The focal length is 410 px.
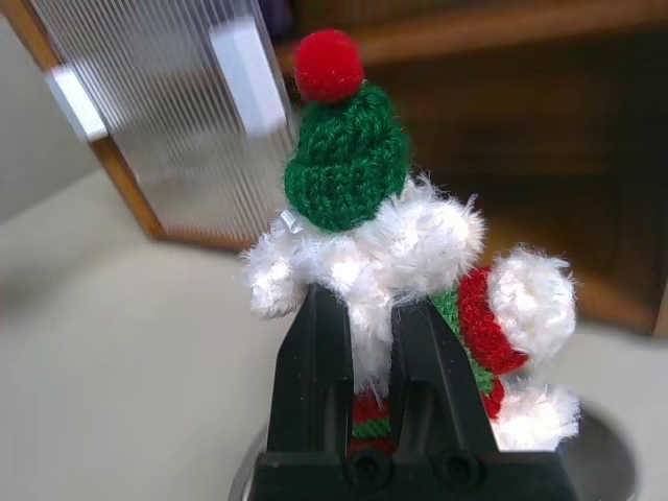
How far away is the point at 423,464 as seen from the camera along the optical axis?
0.057 m

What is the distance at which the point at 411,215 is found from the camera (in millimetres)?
94

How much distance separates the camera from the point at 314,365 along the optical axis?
75 millimetres

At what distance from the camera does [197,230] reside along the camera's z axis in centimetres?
41.0

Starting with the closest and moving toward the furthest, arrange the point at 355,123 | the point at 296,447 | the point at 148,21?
the point at 296,447
the point at 355,123
the point at 148,21

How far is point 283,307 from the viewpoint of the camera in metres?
0.105

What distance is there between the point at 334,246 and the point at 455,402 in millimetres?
43

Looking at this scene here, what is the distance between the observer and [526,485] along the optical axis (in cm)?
5.7

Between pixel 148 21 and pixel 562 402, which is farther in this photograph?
pixel 148 21

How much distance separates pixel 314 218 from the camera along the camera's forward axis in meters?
0.098

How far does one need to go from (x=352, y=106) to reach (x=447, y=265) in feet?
0.134

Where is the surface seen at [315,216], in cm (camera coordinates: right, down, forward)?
(-0.3, -0.8, 9.7)

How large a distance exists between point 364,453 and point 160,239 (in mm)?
450

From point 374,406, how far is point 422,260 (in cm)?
3.7

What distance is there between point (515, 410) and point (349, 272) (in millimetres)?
60

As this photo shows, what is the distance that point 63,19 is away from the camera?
309 mm

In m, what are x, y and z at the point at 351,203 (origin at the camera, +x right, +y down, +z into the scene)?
(0.005, -0.010, 0.092)

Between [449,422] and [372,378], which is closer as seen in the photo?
[449,422]

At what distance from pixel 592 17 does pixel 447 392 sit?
179mm

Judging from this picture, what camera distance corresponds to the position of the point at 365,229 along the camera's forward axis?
95mm

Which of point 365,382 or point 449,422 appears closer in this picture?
point 449,422

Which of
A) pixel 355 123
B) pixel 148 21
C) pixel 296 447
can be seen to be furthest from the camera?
pixel 148 21

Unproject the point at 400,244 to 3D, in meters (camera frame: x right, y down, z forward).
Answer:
(0.016, -0.001, 0.092)
